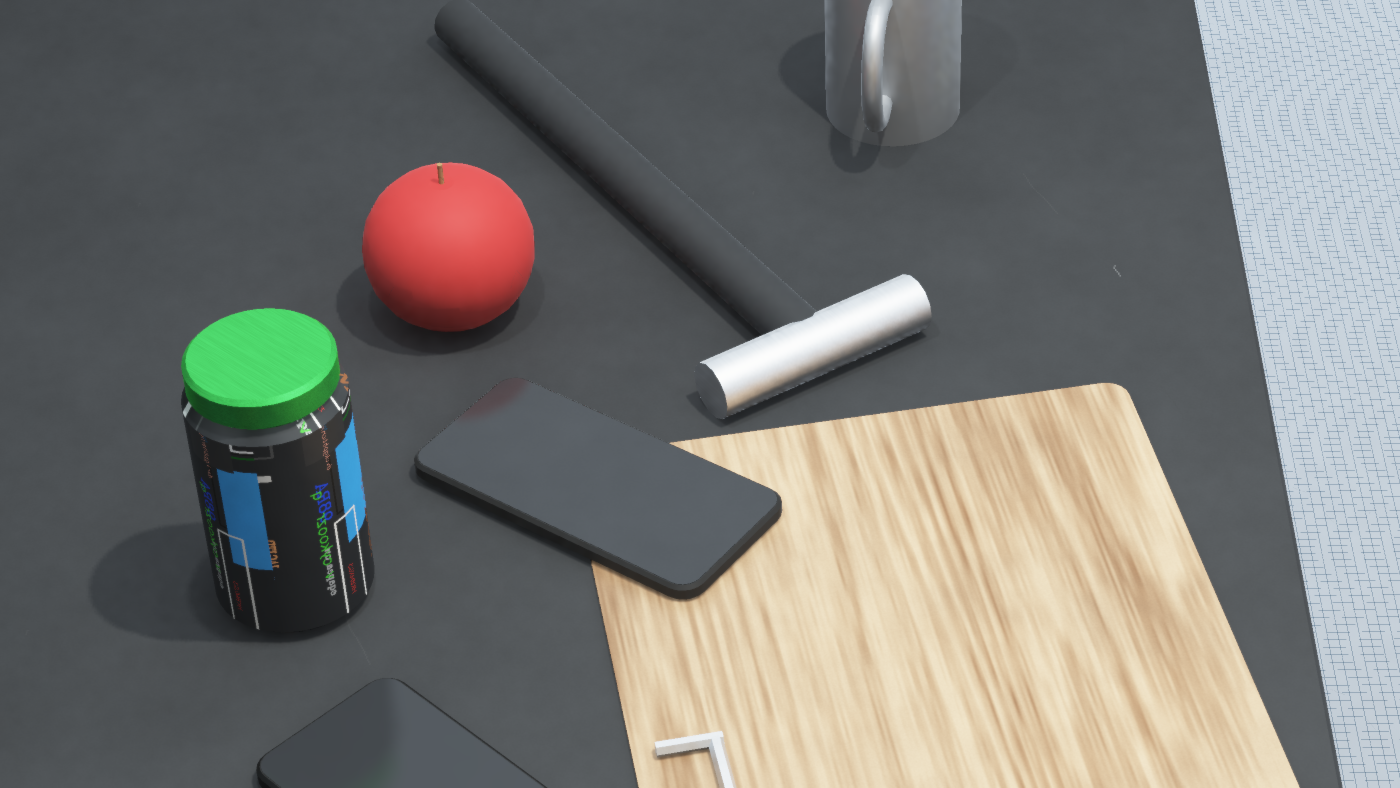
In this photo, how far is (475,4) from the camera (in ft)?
5.46

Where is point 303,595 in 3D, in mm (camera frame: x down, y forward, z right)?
(82, 1280, -161)

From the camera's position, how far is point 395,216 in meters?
1.41

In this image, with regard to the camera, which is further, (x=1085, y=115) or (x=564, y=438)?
(x=1085, y=115)

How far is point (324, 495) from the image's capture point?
1.25m

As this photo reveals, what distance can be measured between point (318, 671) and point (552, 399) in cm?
18.1

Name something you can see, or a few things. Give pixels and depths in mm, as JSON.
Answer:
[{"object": "phone", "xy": [599, 487], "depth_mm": 1347}]

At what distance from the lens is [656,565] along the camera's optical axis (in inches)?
51.49

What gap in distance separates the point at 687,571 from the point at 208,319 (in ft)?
0.97

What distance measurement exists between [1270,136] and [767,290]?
1699 millimetres

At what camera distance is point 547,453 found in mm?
1365

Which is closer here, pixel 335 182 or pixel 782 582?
pixel 782 582

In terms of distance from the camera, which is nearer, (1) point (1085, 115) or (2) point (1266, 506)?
(2) point (1266, 506)

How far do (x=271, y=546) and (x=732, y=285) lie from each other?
27.8 centimetres

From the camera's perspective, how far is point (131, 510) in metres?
1.36

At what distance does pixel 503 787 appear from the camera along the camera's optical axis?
1217 mm

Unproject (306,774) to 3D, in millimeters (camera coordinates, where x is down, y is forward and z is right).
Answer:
(148, 1226, -153)

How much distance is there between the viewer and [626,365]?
4.679 ft
